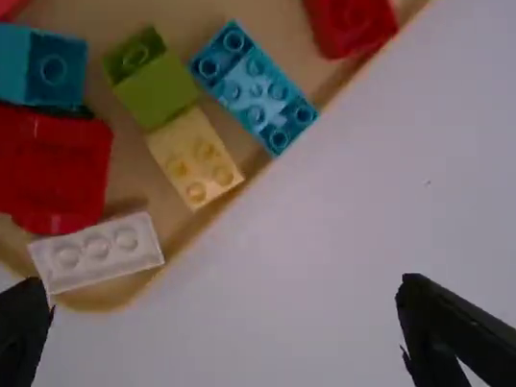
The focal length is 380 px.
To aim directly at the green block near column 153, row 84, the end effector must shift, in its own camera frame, up.
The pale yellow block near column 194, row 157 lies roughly 9.8 centimetres from the fingertips.
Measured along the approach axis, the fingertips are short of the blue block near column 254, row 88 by 10.5 centimetres.
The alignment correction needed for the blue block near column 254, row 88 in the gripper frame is 1.4 centimetres to the right and 2.5 centimetres up.
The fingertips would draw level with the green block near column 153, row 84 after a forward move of 9.5 centimetres.
